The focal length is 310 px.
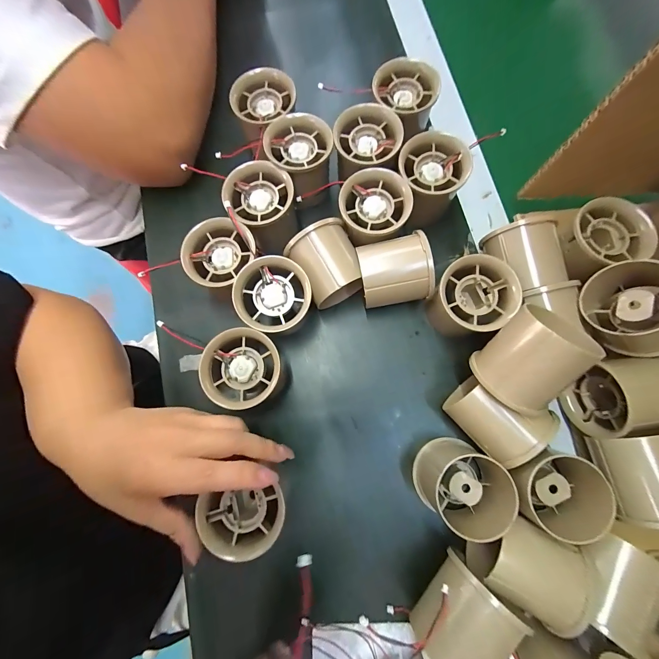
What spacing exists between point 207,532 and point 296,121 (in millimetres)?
312

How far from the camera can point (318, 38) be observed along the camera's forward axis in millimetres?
382

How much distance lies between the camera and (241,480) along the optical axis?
0.541ft

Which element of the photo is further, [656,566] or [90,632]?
[90,632]

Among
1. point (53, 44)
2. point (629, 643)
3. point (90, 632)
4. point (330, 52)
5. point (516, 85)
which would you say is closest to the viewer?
point (629, 643)

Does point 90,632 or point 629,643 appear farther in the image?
point 90,632

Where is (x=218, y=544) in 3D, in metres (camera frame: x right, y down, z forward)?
(-0.069, 0.135, 0.191)

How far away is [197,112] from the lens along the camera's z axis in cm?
26.1

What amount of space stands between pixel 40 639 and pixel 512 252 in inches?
18.83

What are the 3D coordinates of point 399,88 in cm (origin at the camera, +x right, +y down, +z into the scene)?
(6.1, -21.0, 26.6)

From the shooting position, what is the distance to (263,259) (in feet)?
0.73

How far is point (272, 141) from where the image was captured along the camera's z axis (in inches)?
9.87

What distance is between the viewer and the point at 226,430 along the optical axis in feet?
0.64

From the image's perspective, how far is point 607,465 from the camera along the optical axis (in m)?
0.20

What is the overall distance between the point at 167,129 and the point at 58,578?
39.4cm

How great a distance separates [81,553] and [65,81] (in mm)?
382

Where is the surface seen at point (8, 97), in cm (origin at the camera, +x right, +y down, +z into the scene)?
(-21.8, -15.7, 20.7)

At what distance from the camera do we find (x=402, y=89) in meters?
0.27

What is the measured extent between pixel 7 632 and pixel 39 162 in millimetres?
467

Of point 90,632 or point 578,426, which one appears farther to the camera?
point 90,632

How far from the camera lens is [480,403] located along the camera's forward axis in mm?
205

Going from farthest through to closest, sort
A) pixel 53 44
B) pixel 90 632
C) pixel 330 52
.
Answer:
pixel 330 52
pixel 90 632
pixel 53 44

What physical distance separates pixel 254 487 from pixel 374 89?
12.22 inches
